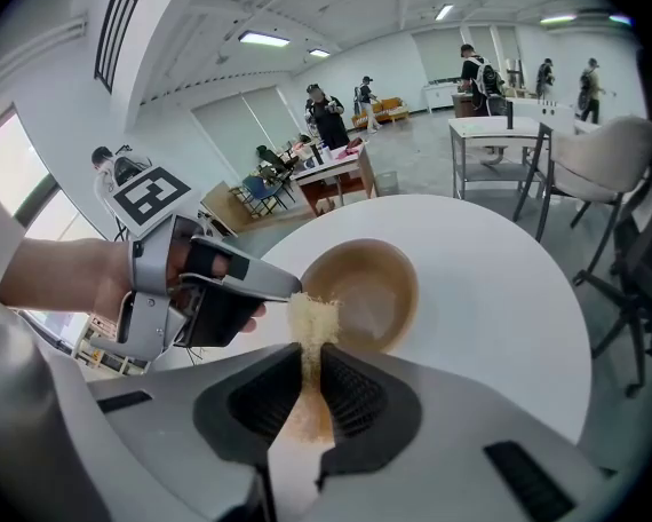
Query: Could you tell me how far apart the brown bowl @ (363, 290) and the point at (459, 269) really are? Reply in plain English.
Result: Estimated: 0.4 ft.
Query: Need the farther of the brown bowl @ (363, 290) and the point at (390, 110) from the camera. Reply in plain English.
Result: The point at (390, 110) sits farther back.
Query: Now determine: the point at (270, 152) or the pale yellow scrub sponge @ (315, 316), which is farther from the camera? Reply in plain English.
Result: The point at (270, 152), I'd say.
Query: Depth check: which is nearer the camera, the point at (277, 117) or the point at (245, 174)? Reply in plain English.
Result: The point at (245, 174) is closer to the camera.
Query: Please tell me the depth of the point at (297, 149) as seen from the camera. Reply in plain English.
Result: The point at (297, 149) sits about 14.0 ft away.
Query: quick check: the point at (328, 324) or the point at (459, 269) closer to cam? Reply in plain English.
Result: The closer one is the point at (328, 324).
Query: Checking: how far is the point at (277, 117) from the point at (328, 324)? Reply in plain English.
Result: Around 19.0 ft.
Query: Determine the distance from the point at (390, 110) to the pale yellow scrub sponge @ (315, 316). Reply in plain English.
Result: Roughly 18.8 ft.
